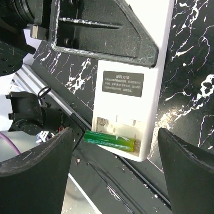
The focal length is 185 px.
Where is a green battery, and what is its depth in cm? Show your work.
Pixel: (110, 139)
Edges: (84, 135), (134, 146)
Size in the image = sqrt((134 - 84)^2 + (146 - 135)^2) = 51 px
Real size: about 4.2 cm
Depth = focal length * real size / size in the image = 185 * 4.2 / 51 = 15.2 cm
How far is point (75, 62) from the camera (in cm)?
52.5
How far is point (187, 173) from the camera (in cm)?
8.6
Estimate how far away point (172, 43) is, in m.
0.383
